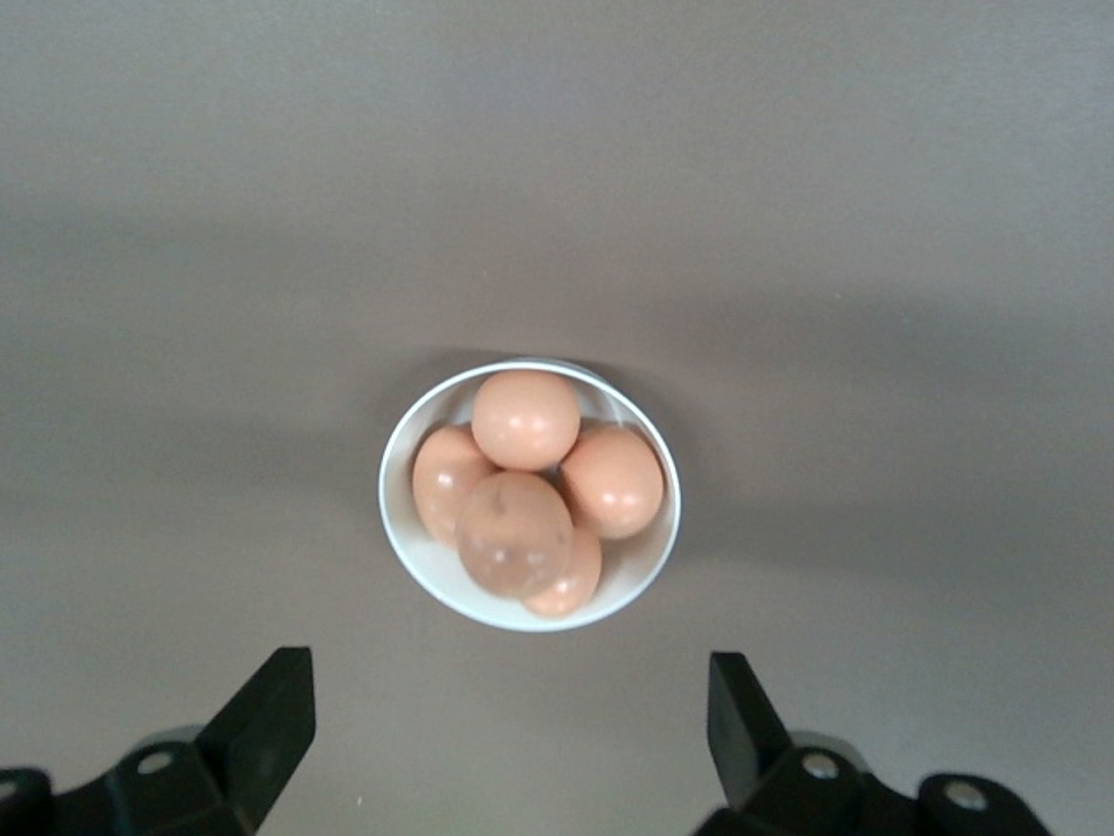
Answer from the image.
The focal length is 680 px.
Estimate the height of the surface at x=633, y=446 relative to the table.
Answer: Its height is 35 millimetres.
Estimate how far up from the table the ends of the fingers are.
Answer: The tips are 147 millimetres up.
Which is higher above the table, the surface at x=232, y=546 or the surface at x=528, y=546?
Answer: It's the surface at x=528, y=546.
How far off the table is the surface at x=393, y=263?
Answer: It's 0 millimetres up.
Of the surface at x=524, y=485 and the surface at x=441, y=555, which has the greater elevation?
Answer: It's the surface at x=524, y=485.
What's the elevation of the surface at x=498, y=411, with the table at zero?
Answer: It's 51 millimetres up.
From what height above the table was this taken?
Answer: It's 275 millimetres up.
